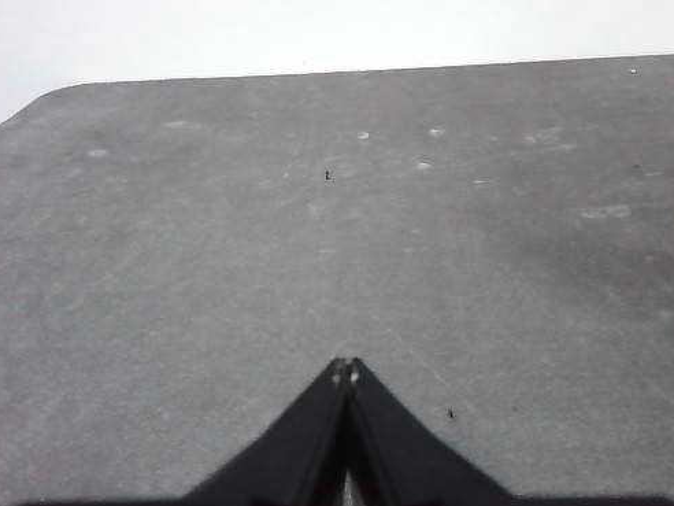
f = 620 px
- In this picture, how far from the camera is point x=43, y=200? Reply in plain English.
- Estimated at 487 millimetres.
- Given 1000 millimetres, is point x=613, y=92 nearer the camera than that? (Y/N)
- Y.
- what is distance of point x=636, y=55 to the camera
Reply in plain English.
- The depth is 702 millimetres.
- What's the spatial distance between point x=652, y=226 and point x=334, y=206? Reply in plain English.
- About 210 millimetres.
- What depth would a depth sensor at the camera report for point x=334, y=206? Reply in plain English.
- 449 millimetres, roughly.
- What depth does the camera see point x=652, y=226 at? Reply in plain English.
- The depth is 396 millimetres.
